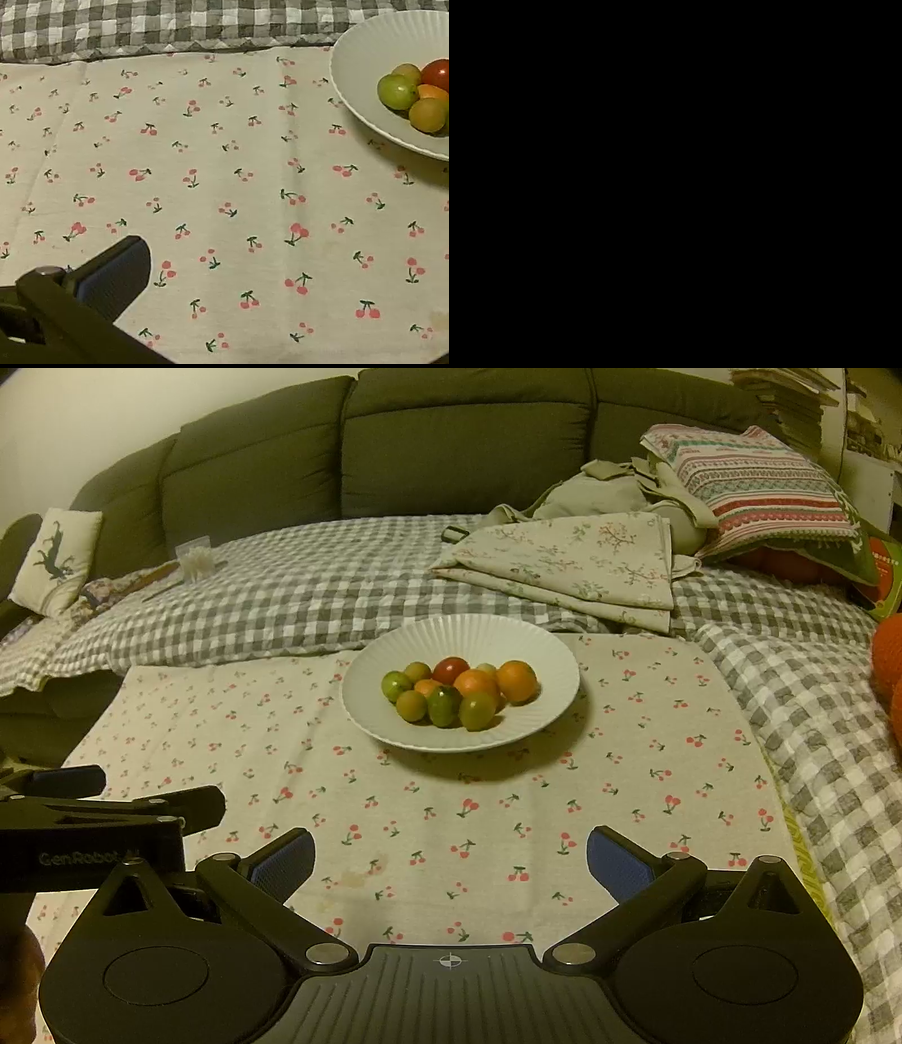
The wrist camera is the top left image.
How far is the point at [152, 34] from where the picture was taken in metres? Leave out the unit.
0.445
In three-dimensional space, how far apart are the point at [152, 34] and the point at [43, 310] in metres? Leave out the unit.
0.399
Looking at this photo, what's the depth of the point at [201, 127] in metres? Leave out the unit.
0.379
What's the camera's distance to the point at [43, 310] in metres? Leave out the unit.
0.085
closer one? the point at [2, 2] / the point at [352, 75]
point at [352, 75]
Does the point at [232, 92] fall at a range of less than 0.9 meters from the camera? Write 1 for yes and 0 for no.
1
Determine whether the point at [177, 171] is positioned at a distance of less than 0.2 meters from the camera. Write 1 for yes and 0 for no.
0
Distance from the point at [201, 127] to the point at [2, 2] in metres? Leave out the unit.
0.292
